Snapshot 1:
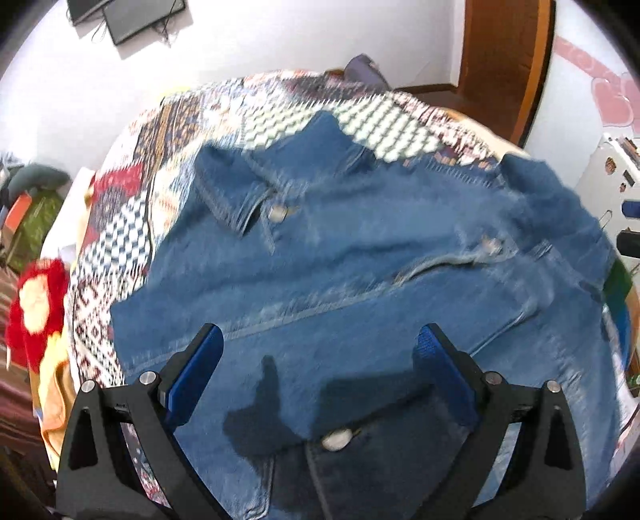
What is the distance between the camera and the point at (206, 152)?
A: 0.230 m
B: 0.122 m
A
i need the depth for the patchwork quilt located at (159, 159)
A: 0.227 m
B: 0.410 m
B
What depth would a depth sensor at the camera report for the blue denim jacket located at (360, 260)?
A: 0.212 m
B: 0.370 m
A
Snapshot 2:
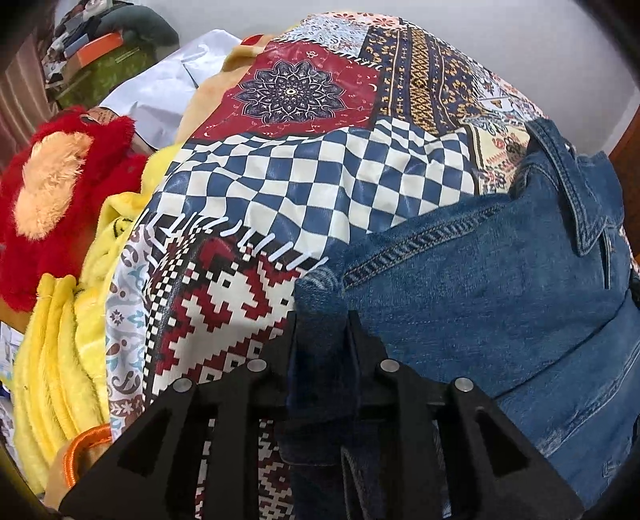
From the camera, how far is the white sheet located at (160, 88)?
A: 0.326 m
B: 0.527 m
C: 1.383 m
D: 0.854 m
A
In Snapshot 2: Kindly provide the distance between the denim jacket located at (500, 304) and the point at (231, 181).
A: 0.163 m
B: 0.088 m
A
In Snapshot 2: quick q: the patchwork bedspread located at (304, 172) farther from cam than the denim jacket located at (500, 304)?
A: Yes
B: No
A
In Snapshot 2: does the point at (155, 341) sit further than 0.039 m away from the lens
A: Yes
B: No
A
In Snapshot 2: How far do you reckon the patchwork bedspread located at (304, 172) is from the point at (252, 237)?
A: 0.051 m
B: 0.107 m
A
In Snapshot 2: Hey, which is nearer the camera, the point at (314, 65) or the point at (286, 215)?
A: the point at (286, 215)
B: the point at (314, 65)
A
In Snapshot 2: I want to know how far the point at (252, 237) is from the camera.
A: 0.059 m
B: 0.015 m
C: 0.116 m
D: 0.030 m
C
